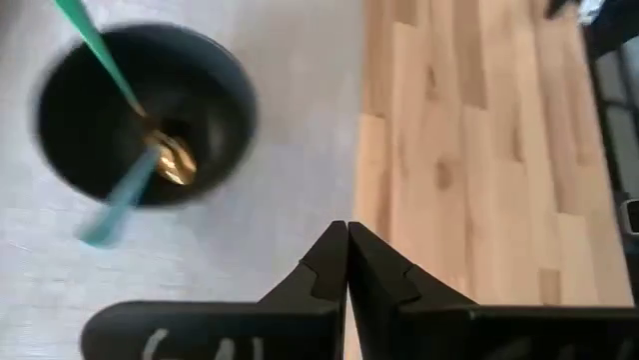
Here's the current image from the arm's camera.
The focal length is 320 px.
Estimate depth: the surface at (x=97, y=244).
28.7 cm
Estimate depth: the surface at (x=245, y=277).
30.9 cm
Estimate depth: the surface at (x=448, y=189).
39.2 cm
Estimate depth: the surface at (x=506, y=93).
46.3 cm
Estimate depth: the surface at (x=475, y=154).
41.8 cm
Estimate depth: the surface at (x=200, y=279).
29.9 cm
